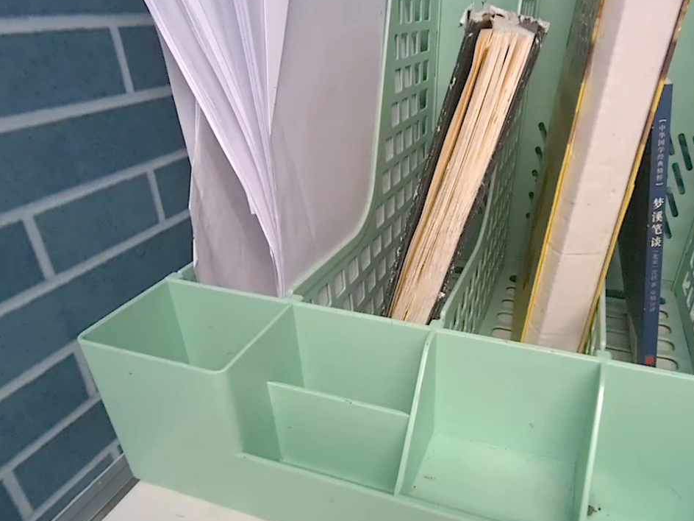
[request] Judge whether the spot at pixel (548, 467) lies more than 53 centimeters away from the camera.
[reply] No
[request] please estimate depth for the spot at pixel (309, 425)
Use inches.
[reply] 9.9 inches
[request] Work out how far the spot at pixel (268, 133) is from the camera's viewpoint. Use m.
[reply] 0.263 meters
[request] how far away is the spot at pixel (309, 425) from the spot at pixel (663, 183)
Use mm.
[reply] 219 millimeters
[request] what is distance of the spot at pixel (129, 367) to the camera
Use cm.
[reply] 25.0 centimeters
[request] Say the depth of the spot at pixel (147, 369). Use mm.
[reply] 245 millimeters
